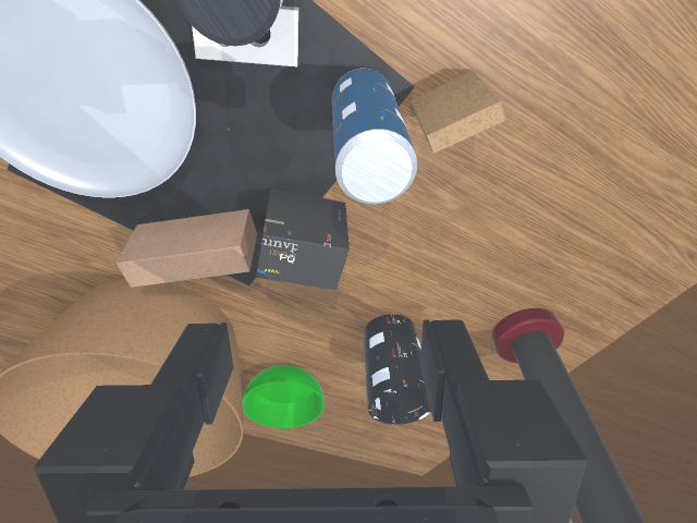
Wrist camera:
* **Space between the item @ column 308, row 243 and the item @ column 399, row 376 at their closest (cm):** 13.4 cm
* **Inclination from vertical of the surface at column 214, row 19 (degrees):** 90 degrees
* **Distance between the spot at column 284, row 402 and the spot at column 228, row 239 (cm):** 35.1 cm
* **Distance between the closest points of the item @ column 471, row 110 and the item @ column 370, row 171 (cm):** 1.7 cm
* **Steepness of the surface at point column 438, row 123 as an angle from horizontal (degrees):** 89 degrees
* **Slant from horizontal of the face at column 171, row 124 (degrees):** 14 degrees
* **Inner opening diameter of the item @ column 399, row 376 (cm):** 6.8 cm
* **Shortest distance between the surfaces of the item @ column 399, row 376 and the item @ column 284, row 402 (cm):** 8.7 cm
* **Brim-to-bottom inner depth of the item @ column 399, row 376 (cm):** 10.3 cm
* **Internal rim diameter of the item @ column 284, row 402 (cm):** 11.2 cm
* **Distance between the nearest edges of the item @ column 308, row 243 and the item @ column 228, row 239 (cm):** 0.9 cm
